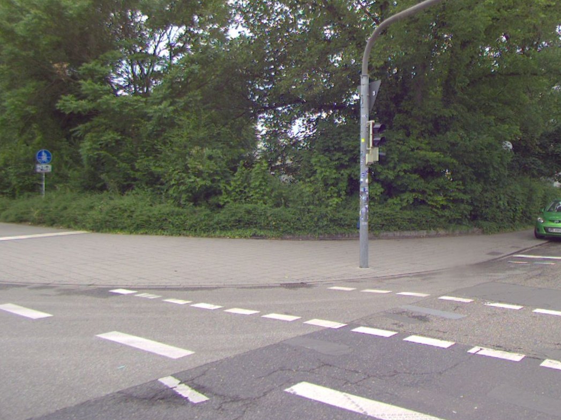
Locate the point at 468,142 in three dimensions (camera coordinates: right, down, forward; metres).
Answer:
(6.64, -2.28, 18.08)

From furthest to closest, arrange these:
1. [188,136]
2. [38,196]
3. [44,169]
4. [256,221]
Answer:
[44,169], [38,196], [188,136], [256,221]

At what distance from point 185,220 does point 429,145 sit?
9.88m

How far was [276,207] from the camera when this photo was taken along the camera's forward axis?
56.3 ft

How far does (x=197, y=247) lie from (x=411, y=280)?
602 cm

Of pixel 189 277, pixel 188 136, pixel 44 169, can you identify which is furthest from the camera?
pixel 44 169

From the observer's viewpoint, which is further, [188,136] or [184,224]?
[188,136]

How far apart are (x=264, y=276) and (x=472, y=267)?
4618 millimetres

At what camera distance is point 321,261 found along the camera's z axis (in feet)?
38.4

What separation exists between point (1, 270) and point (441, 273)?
8.30 m

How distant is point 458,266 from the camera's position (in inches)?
445

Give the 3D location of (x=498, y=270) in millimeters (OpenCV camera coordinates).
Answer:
(4392, 1175, 10376)

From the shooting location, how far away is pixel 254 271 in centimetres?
1039

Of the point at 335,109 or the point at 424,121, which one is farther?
the point at 335,109

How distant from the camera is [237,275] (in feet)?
32.7

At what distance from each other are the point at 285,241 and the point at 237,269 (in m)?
4.58

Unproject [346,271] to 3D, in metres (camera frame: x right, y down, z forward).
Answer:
(1.34, 1.18, 10.50)

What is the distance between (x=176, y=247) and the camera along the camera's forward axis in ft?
43.4

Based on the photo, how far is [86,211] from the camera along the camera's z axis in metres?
19.4

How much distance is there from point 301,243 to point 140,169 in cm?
833

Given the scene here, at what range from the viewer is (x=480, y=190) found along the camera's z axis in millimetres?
20199

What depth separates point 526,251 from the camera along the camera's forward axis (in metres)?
14.0
